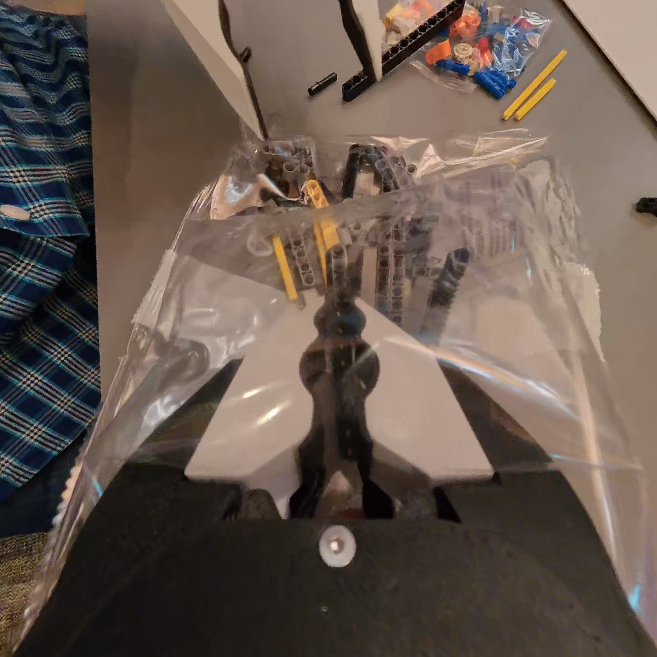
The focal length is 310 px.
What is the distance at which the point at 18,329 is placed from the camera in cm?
19.7

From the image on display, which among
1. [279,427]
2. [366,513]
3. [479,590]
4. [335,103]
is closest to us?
[479,590]

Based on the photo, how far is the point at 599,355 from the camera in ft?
0.496

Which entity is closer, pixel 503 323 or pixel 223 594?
pixel 223 594

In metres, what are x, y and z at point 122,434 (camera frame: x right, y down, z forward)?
(-0.101, 0.052, 0.159)

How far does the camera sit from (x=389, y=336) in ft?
0.341

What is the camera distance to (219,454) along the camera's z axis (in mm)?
68

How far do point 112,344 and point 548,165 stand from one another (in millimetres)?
273

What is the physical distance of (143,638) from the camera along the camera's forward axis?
1.63 inches

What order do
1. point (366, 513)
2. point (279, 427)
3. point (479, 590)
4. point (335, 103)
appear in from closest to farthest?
point (479, 590) < point (279, 427) < point (366, 513) < point (335, 103)

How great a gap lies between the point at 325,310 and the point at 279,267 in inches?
2.41

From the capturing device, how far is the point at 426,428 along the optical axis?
7.2 cm

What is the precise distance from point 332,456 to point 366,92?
231 millimetres

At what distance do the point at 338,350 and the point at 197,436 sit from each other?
0.080m

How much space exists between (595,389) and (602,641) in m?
0.144

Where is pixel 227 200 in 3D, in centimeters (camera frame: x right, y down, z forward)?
(-6.0, -7.7, 19.2)

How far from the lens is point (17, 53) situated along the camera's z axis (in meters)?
0.241

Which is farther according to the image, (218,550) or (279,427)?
(279,427)

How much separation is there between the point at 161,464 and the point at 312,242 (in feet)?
0.414

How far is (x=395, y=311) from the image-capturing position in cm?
15.4

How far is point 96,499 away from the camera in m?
0.147

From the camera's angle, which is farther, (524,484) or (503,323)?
(503,323)

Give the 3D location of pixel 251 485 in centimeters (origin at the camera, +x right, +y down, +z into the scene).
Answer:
(-1.5, 3.1, 6.3)
